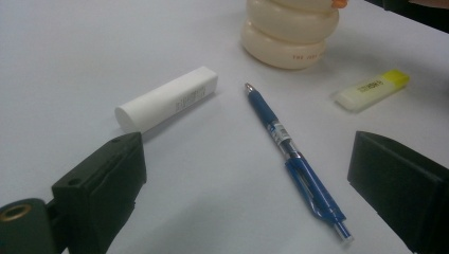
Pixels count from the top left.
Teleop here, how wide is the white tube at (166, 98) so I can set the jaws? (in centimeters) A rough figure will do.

2 centimeters

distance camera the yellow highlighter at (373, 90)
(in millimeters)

238 millimeters

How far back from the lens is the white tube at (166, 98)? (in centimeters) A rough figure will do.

17 centimeters

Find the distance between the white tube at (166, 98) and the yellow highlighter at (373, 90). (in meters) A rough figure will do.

0.21 meters

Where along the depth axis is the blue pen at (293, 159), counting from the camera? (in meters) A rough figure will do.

0.17 meters

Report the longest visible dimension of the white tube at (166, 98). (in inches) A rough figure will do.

4 inches

